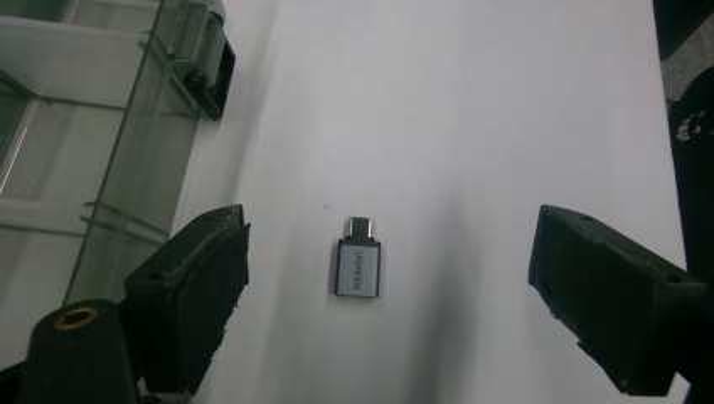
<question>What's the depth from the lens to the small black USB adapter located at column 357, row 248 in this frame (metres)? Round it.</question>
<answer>Roughly 0.12 metres from the viewpoint.</answer>
